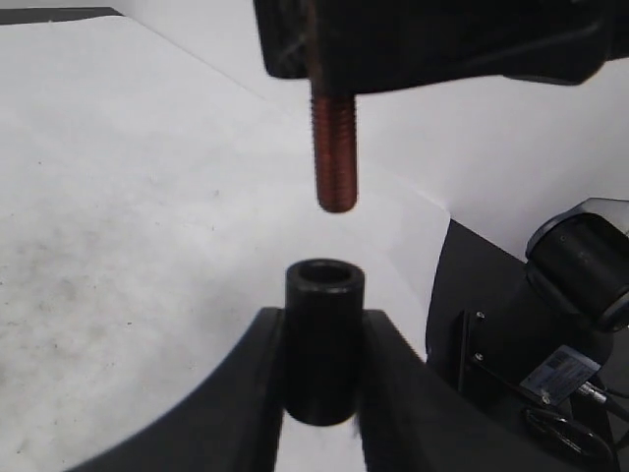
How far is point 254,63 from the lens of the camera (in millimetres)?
734

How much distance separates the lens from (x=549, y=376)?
0.431 metres

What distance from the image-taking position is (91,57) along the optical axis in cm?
62.1

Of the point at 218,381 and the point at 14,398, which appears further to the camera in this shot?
the point at 14,398

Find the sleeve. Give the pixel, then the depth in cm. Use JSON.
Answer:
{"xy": [324, 334], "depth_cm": 10.4}

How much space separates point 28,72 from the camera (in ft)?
1.720

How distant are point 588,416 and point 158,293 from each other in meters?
0.396

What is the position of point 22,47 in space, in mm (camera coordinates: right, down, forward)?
(-336, -192, 561)

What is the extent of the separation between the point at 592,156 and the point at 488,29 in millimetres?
607

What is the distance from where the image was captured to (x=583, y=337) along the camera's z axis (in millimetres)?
408

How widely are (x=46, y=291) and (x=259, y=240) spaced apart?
19.3 centimetres

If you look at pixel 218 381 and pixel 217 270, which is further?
pixel 217 270

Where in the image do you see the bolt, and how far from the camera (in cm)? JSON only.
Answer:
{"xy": [336, 147], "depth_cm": 9.3}

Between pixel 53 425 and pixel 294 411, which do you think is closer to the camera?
pixel 294 411

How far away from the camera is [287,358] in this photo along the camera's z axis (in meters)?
0.109

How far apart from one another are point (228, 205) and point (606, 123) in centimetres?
46.3

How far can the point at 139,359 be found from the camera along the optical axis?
31.0cm

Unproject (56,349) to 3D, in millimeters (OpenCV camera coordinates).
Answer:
(-154, 80, 291)

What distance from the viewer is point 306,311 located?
104mm
